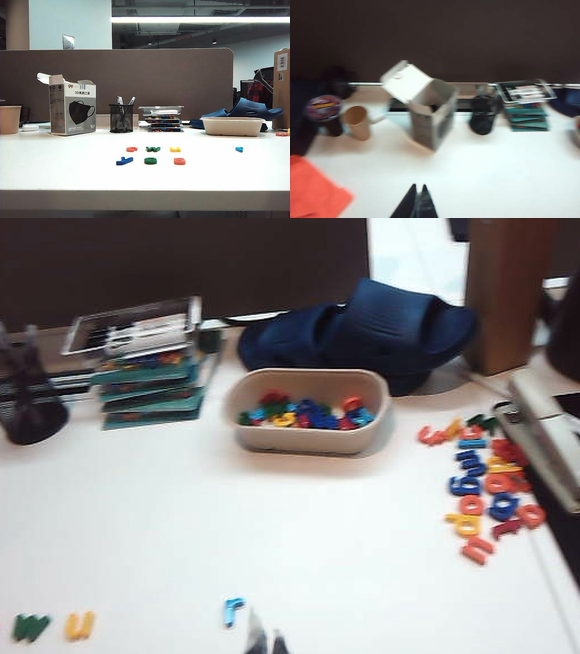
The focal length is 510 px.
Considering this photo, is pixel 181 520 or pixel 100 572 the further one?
pixel 181 520

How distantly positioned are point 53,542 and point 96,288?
39.4 centimetres

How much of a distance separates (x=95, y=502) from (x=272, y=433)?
212mm

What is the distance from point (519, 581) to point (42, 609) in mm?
429

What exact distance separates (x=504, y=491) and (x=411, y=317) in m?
0.225

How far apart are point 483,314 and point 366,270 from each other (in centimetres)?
20.9

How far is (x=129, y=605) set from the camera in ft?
1.549

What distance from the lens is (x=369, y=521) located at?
498mm

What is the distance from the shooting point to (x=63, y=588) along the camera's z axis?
19.64 inches

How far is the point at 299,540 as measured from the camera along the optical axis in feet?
1.622

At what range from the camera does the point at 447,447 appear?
0.555 m

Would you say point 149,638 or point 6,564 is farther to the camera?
point 6,564

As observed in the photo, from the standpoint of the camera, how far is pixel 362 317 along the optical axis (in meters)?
0.592

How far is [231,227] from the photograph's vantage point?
0.704 meters

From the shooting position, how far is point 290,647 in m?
0.416

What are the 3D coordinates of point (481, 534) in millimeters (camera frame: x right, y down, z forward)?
(177, 91, 463)

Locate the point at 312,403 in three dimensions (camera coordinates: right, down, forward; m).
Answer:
(0.028, -0.040, 0.628)

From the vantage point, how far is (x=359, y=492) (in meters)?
0.527

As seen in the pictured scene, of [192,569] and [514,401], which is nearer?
[192,569]

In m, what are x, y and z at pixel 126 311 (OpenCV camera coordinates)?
(-0.227, -0.173, 0.731)

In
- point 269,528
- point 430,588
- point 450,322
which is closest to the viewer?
point 430,588

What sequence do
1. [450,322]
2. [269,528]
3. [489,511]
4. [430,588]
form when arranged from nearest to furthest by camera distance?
[430,588] < [489,511] < [269,528] < [450,322]

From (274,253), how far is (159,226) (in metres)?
0.156
